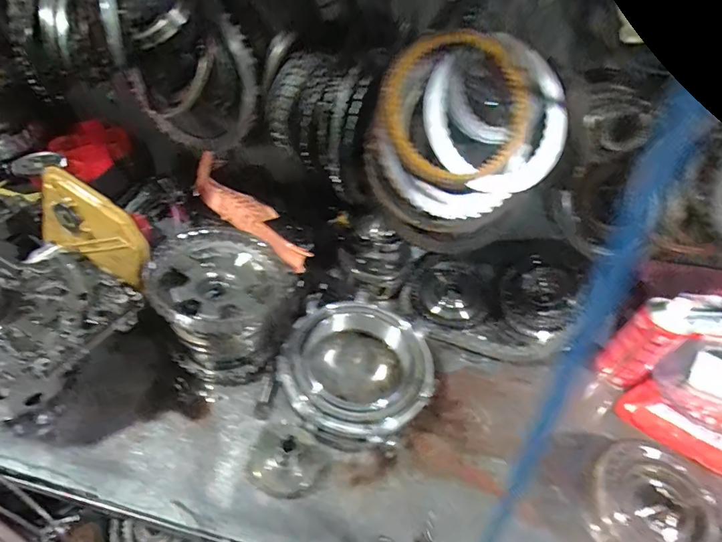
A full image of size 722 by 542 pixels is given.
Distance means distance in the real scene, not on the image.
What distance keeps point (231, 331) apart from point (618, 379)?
0.617 meters

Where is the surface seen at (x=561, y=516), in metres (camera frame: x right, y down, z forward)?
(0.270, 0.332, 0.615)

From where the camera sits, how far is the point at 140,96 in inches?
35.54

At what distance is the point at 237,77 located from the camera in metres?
0.717

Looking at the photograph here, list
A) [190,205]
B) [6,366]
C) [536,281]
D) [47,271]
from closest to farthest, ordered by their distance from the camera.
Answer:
[6,366], [47,271], [536,281], [190,205]

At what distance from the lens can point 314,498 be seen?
60.1 cm

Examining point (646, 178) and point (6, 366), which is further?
point (646, 178)

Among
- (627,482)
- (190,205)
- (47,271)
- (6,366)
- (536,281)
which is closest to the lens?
(6,366)

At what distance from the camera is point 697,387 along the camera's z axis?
741 mm

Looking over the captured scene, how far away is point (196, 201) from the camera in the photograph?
0.957 meters

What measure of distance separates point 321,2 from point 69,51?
460mm

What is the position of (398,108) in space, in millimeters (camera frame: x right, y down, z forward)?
(42, -184, 514)

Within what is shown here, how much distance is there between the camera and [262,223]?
0.833 meters

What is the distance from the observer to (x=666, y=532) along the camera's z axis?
57.3 centimetres

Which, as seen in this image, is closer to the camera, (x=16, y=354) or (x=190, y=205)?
(x=16, y=354)

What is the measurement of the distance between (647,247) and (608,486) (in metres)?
0.354

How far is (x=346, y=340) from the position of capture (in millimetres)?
803

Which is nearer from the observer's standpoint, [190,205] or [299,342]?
[299,342]

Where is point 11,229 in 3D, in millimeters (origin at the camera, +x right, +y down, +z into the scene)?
(-635, -75, 828)

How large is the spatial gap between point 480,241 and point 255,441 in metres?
0.429

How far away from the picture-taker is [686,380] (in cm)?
75.1

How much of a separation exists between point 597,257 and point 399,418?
1.346 feet

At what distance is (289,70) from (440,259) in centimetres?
46.3
